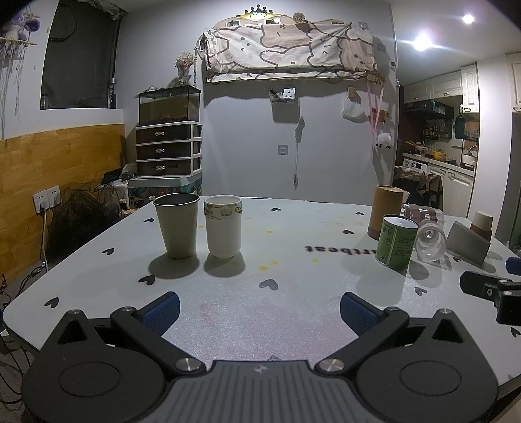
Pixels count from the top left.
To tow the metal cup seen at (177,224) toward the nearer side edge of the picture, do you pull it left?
Yes
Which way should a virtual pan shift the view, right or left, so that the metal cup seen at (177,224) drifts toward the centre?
Left
